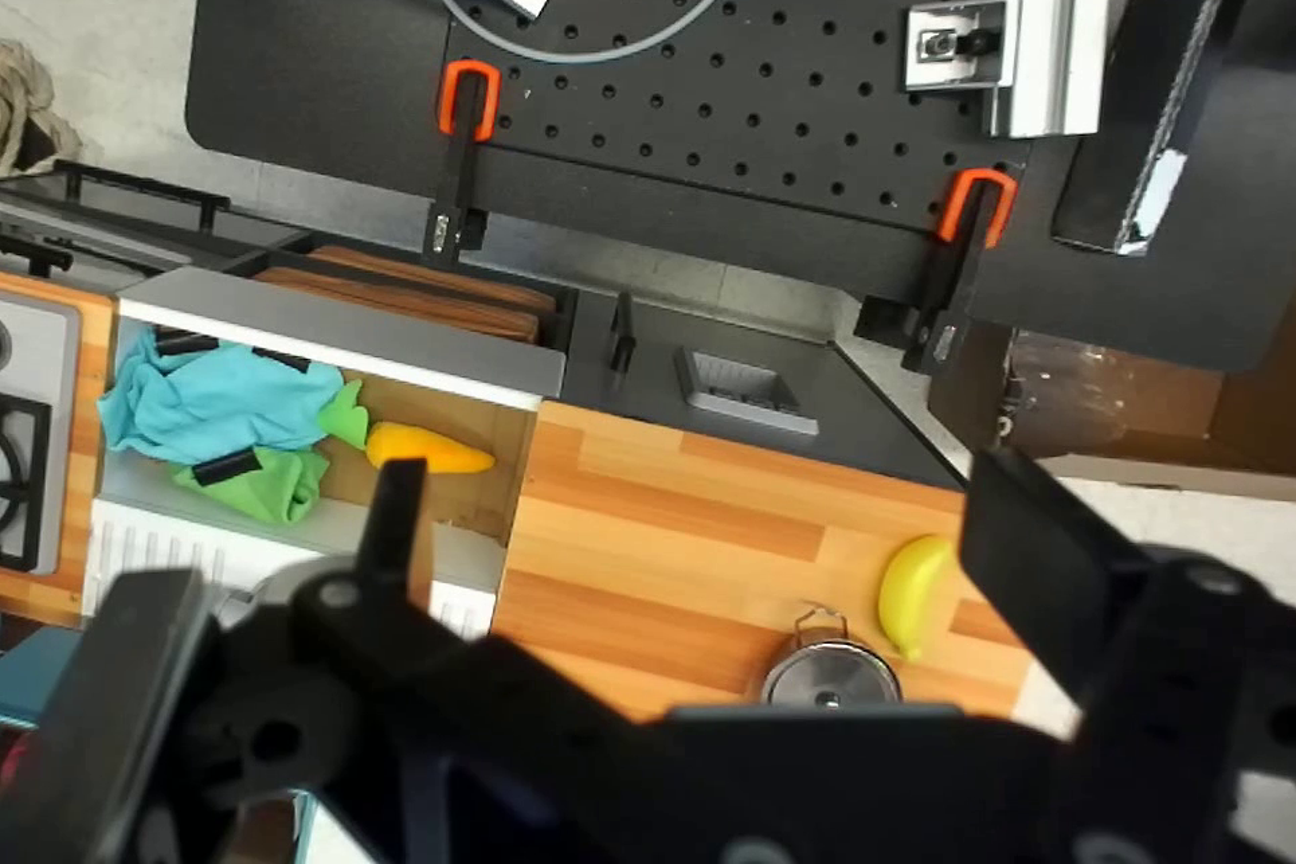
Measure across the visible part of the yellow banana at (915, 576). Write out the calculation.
Real size ≈ 8.3 cm
Edge pixels: (893, 641), (930, 534)
Size in the image = √((930 - 893)² + (641 - 534)²) = 113 px
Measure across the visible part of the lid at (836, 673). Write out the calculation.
Real size ≈ 8.9 cm
Edge pixels: (770, 673), (893, 673)
Size in the image = 893 - 770 = 123 px
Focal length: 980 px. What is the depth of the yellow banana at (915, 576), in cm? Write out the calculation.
Depth = focal length × real size / size in the image = 980 × 8.3 / 113 = 72.0 cm
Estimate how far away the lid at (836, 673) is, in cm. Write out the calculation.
Depth = focal length × real size / size in the image = 980 × 8.9 / 123 = 70.9 cm
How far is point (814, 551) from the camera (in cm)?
73.5
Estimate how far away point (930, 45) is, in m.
0.513
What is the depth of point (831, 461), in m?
0.725
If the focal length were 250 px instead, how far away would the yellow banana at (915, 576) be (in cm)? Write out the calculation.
Depth = focal length × real size / size in the image = 250 × 8.3 / 113 = 18.4 cm
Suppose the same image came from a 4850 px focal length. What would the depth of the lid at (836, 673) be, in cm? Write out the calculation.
Depth = focal length × real size / size in the image = 4850 × 8.9 / 123 = 350.9 cm
